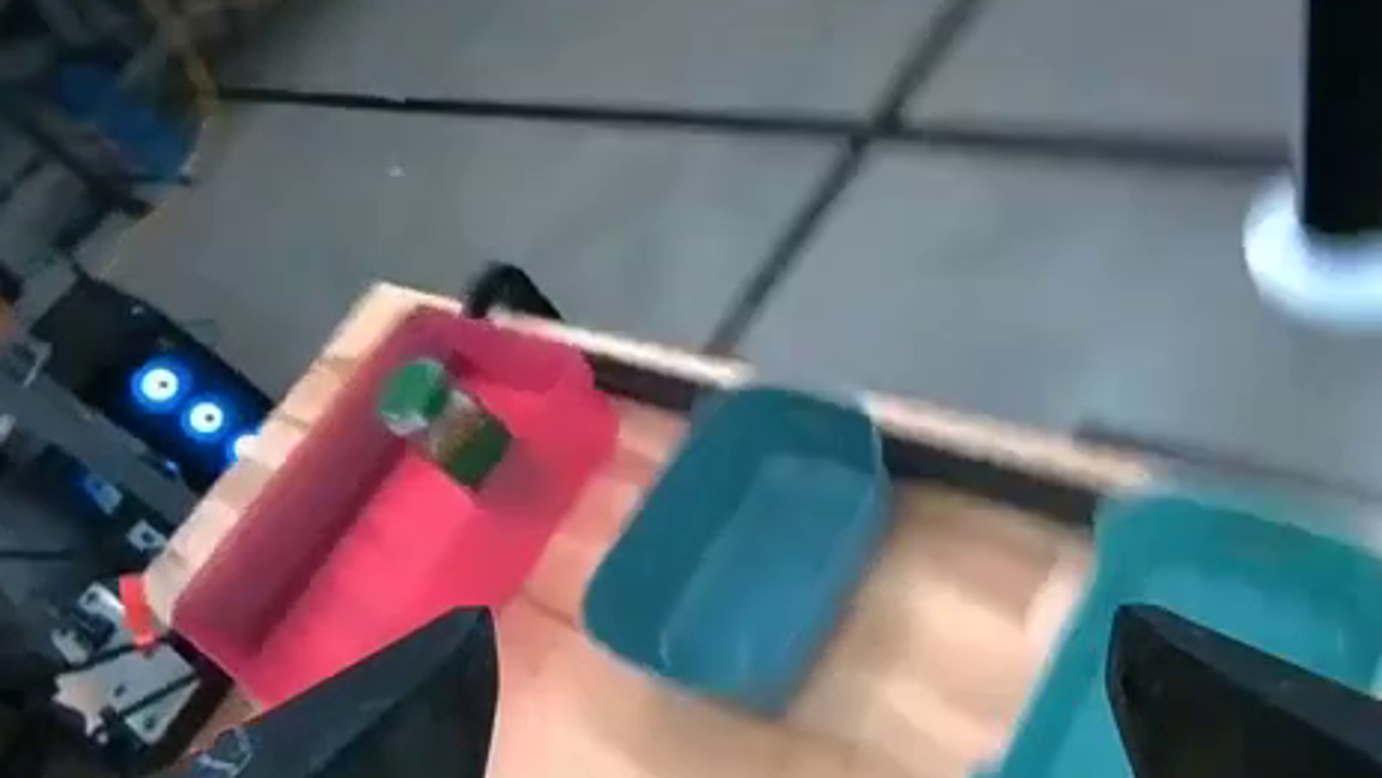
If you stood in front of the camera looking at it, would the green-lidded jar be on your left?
no
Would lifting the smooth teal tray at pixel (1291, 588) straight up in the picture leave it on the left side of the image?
no
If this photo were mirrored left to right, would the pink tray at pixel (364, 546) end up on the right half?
yes
